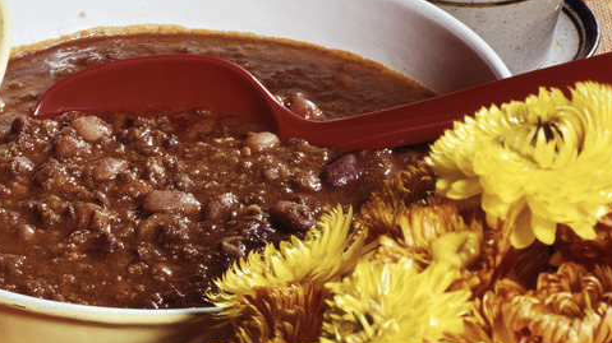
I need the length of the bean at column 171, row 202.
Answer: 1.8 cm
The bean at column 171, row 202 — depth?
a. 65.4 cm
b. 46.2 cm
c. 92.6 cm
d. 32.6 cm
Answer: b
